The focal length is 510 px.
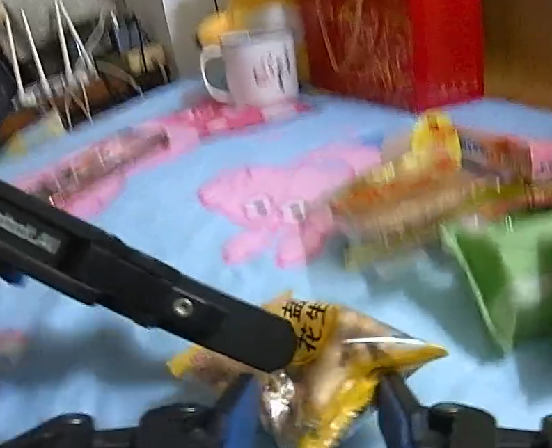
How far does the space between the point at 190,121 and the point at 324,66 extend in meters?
0.17

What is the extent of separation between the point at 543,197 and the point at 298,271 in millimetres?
142

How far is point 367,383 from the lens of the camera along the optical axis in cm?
13.5

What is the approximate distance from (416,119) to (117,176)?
29.1cm

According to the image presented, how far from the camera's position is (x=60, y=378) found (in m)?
0.24

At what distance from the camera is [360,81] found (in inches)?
21.37

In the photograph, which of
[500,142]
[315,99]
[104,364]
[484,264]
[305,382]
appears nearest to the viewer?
[305,382]

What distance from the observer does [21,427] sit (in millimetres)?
215

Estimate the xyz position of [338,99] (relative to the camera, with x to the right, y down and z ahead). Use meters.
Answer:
(0.069, -0.140, 0.569)

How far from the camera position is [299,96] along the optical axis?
60.7 cm

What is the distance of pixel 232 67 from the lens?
0.57 m

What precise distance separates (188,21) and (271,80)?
0.39m

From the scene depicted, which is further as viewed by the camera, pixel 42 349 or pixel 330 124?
pixel 330 124

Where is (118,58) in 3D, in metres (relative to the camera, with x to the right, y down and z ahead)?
(-0.277, -0.290, 0.849)

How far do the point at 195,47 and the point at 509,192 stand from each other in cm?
72.7

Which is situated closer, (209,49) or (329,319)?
(329,319)

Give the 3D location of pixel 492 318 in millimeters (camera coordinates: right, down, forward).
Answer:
(90, 39, 201)

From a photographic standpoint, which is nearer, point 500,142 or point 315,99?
point 500,142

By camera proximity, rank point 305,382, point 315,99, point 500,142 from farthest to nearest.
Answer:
point 315,99, point 500,142, point 305,382

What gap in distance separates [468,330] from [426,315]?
0.072 feet

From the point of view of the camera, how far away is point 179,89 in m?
0.74

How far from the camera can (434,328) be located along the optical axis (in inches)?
8.79

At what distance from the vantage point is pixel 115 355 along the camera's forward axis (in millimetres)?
251
